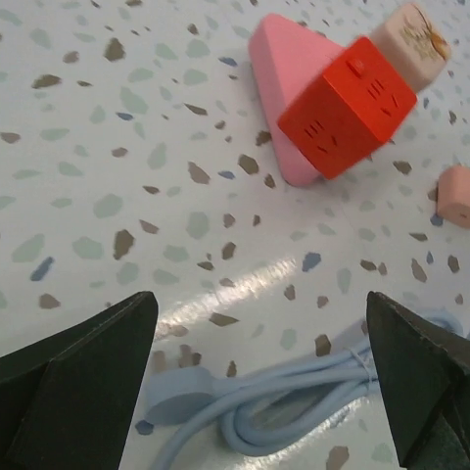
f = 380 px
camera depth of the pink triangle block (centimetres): 29
